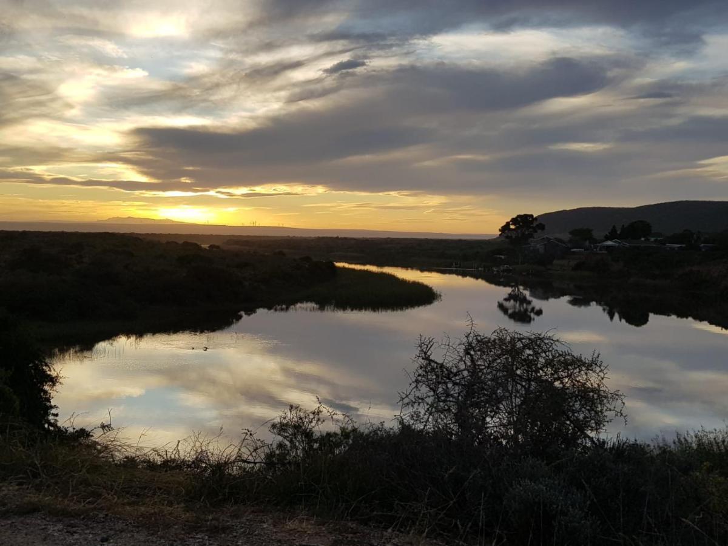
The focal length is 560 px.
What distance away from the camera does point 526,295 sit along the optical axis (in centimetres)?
4931

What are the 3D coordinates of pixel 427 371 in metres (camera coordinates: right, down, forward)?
(0.83, 1.30, 7.39)

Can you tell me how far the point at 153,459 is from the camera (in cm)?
728

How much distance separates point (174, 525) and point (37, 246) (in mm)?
48244

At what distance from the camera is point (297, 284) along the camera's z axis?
45812 mm

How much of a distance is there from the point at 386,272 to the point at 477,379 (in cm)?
6033

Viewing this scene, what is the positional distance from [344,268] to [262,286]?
72.1 ft

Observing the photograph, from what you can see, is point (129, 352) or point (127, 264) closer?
point (129, 352)

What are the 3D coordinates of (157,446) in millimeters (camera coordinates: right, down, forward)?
(-3888, 3271, 10570)

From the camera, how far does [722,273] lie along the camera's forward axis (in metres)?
52.1

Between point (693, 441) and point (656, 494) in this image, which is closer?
point (656, 494)

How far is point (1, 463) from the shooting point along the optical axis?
5430 millimetres

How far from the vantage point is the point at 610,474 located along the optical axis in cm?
519

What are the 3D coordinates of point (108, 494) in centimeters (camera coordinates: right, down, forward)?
(-227, 197, 499)

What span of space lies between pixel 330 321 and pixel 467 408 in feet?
79.9

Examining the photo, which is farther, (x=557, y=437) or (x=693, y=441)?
(x=693, y=441)

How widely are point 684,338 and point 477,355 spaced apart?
26927 millimetres

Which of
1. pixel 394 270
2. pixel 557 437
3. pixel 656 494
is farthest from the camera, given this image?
pixel 394 270

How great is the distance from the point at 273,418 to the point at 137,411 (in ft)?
12.4

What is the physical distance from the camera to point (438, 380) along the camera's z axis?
730 cm

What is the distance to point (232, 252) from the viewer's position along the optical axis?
6444 centimetres

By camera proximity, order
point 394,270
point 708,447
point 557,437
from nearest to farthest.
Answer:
point 557,437, point 708,447, point 394,270

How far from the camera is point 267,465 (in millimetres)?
6039
